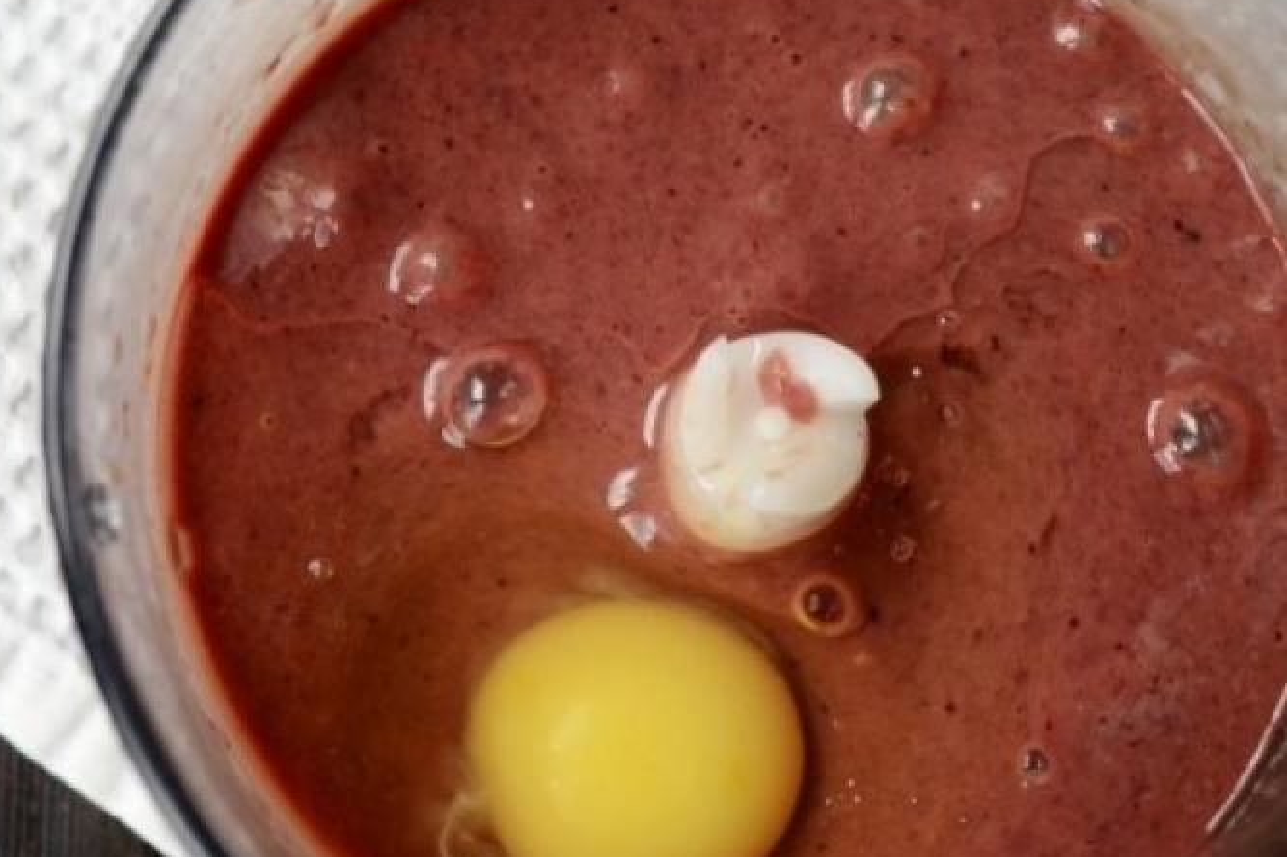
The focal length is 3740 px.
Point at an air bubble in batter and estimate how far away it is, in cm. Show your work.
Location: (491, 394)
Endpoints: (444, 423), (541, 365)
Apparent span = √((541 - 444)² + (423 - 365)²) = 113 px
Physical span ≈ 1.3 cm
Distance = focal length × physical span / apparent span = 3740 × 1.3 / 113 = 43.0 cm
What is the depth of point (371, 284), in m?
0.445
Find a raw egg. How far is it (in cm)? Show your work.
Location: (637, 757)
Endpoints: (471, 726), (799, 788)
Apparent span = √((799 - 471)² + (788 - 726)²) = 334 px
Physical span ≈ 3.9 cm
Distance = focal length × physical span / apparent span = 3740 × 3.9 / 334 = 43.7 cm
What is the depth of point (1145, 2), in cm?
46.5
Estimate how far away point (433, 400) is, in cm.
44.4
